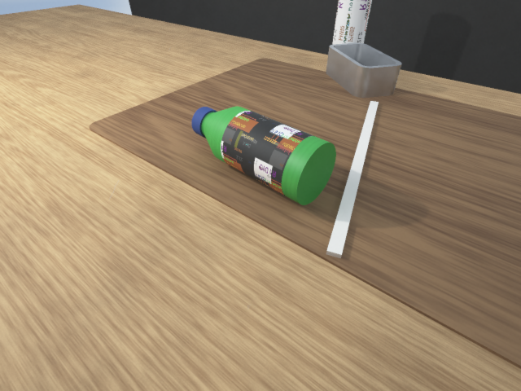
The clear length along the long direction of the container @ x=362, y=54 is 110 millimetres.
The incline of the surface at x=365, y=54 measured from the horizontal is 90 degrees.
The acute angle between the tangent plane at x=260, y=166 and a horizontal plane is 81 degrees.
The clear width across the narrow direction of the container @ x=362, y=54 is 52 millimetres.
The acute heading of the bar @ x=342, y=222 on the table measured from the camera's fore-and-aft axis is 21 degrees.
